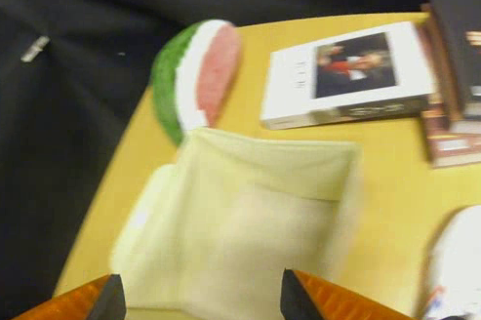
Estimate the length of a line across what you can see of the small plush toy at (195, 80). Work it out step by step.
Actual size ≈ 14.7 cm
Opposite edges: (154, 64), (226, 92)
Size in pixels = √((226 - 154)² + (92 - 64)²) = 77 px
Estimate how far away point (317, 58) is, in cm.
49.9
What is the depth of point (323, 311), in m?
0.102
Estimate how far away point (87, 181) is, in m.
1.071
